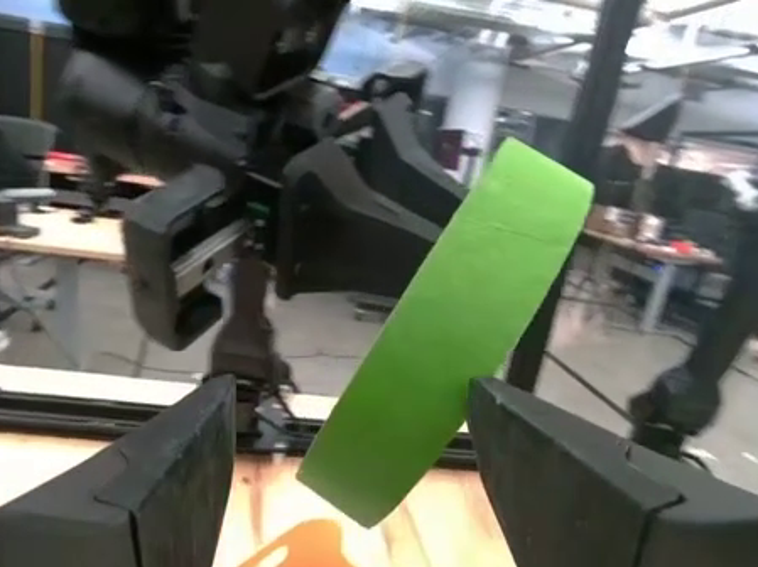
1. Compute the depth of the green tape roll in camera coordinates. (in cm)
11.3cm
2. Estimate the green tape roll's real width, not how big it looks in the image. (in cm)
2.5cm
